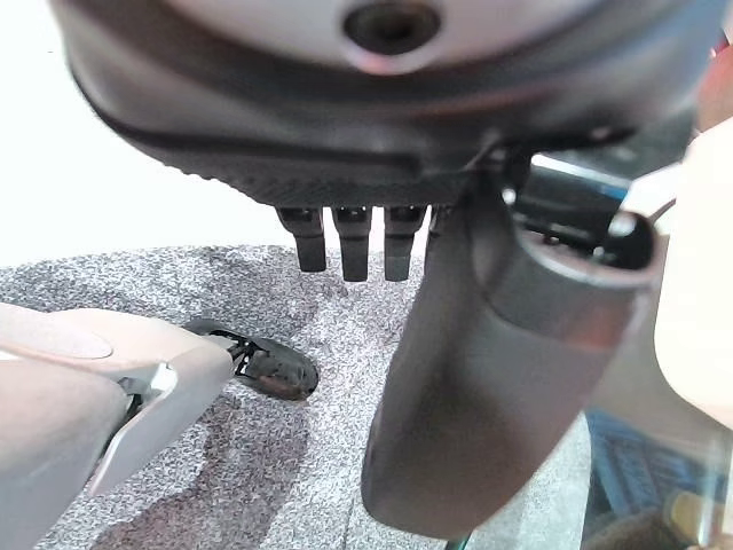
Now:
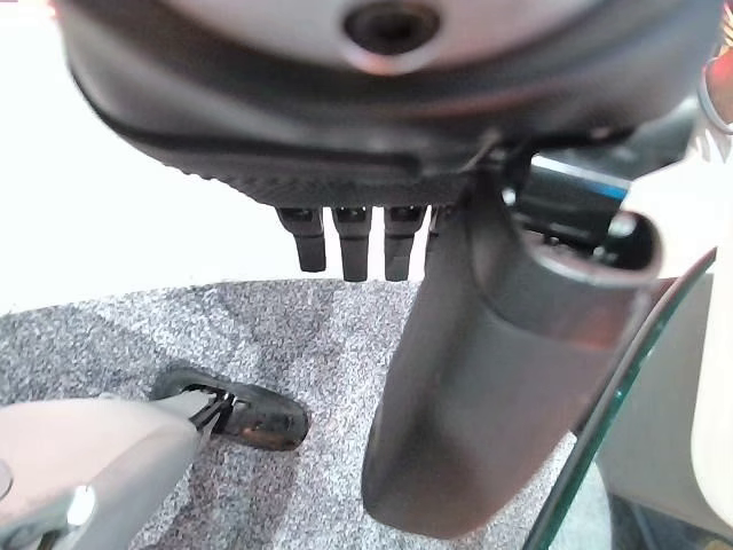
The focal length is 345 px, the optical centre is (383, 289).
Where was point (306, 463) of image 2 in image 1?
[315, 412]
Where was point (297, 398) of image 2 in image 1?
[308, 353]
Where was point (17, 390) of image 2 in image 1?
hidden
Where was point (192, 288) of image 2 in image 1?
[215, 247]
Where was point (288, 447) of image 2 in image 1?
[299, 397]
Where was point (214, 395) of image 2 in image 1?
[236, 342]
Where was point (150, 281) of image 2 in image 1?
[178, 238]
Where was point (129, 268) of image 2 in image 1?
[159, 225]
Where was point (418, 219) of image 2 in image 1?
on the gripper
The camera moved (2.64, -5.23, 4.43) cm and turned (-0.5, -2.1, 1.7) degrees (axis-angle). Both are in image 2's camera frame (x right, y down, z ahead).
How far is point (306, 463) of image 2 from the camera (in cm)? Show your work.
Same point in image 1: (315, 412)
Lens distortion: small
Corrected for the turn = (315, 412) rotated by (0.5, 2.1, -1.7) degrees = (332, 410)
Parallax in y = 410 - 463 = -53 px
Pixels from centre = 410 - 289 = 121 px
Depth = (focal length * move down - pixels from centre * move ahead) / parallax = (345 * (-5.23) - 121 * 4.43) / (-53) = (-1804.35 - 536.03) / (-53) = -2340.38 / (-53) = 44.2 cm
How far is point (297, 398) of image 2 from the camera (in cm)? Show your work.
Same point in image 1: (308, 353)
Lens distortion: small
Corrected for the turn = (308, 353) rotated by (0.5, 2.1, -1.7) degrees = (323, 351)
Parallax in y = 351 - 398 = -47 px
Pixels from centre = 351 - 289 = 62 px
Depth = (focal length * move down - pixels from centre * move ahead) / parallax = (345 * (-5.23) - 62 * 4.43) / (-47) = (-1804.35 - 274.66) / (-47) = -2079.01 / (-47) = 44.2 cm
